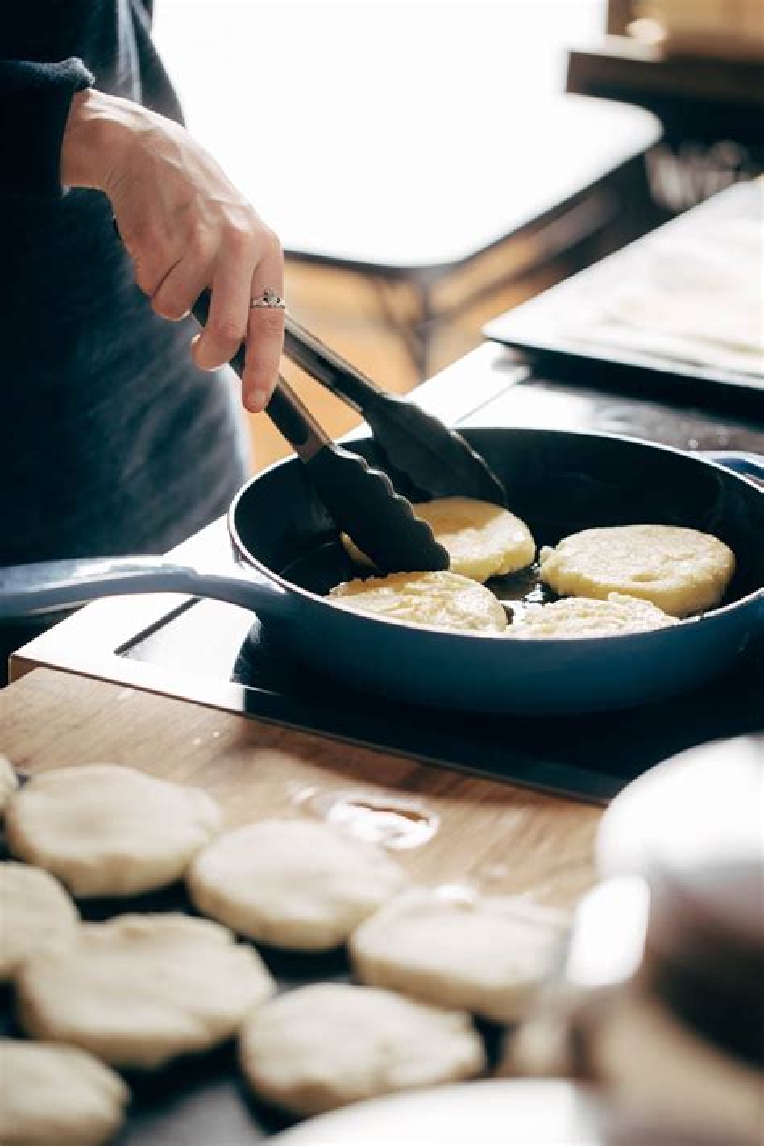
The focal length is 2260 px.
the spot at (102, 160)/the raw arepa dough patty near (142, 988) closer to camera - the raw arepa dough patty near (142, 988)
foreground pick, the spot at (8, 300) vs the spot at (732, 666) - the spot at (732, 666)
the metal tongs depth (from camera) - 105.6 centimetres
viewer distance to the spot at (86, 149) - 113.5 centimetres
